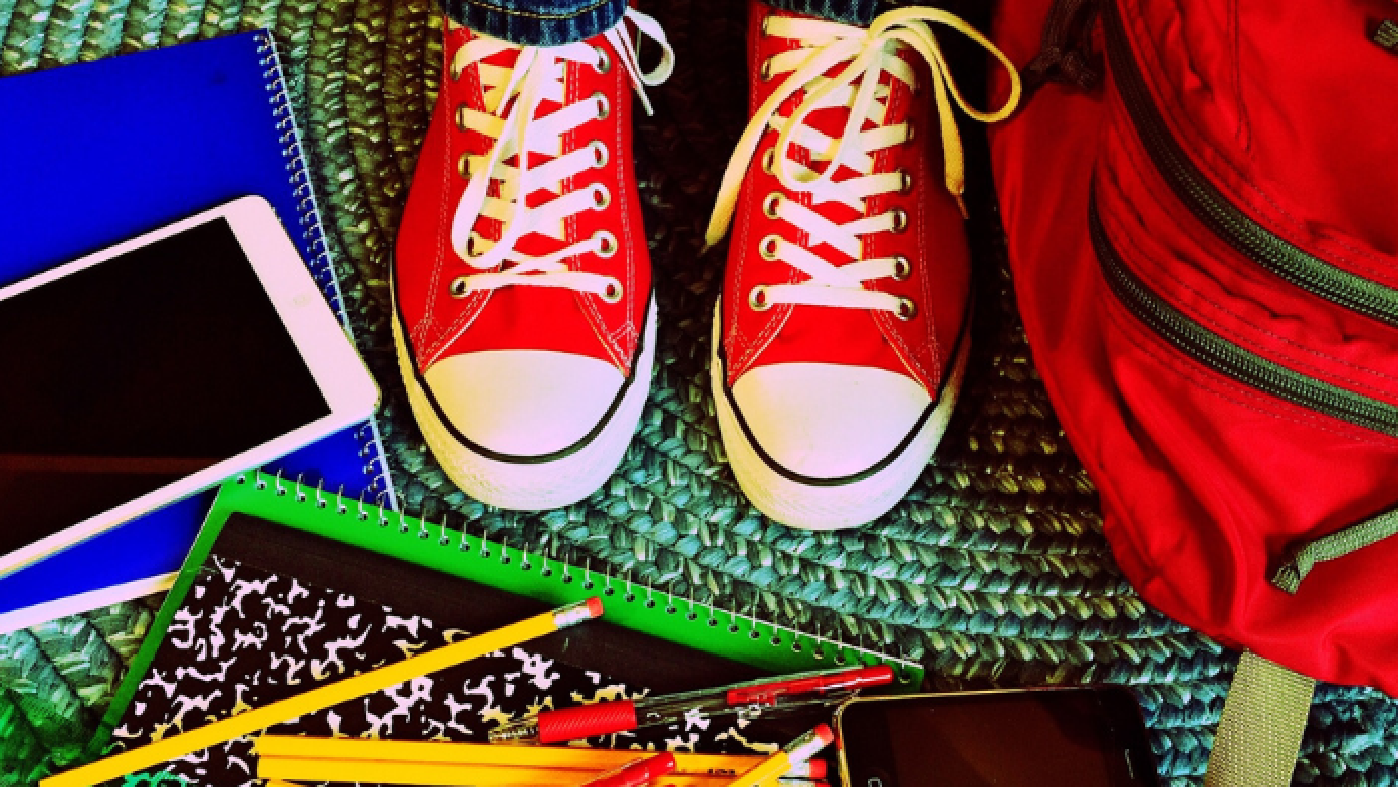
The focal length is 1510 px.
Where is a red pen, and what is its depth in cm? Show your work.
Pixel: (691, 705)
Edges: (491, 737), (892, 673)
Size in the image = sqrt((892 - 491)**2 + (737 - 673)**2) = 406 px
Actual size ~ 14.1 cm
Distance = focal length * actual size / size in the image = 1510 * 14.1 / 406 = 52.4 cm
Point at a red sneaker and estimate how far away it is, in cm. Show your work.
Pixel: (529, 268)
Edges: (521, 508), (537, 47)
Size in the image = sqrt((537 - 521)**2 + (508 - 47)**2) = 461 px
Actual size ~ 16.9 cm
Distance = focal length * actual size / size in the image = 1510 * 16.9 / 461 = 55.4 cm
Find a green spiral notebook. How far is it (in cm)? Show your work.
Pixel: (412, 583)
Edges: (159, 613), (918, 667)
Size in the image = sqrt((918 - 159)**2 + (667 - 613)**2) = 761 px
Actual size ~ 27.3 cm
Distance = focal length * actual size / size in the image = 1510 * 27.3 / 761 = 54.2 cm
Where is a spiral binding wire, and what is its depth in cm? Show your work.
Pixel: (591, 579)
Edges: (242, 476), (910, 675)
Size in the image = sqrt((910 - 242)**2 + (675 - 476)**2) = 697 px
Actual size ~ 25.4 cm
Distance = focal length * actual size / size in the image = 1510 * 25.4 / 697 = 55.0 cm
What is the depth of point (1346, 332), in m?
0.446
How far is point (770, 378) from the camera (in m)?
0.543
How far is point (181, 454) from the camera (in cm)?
55.3
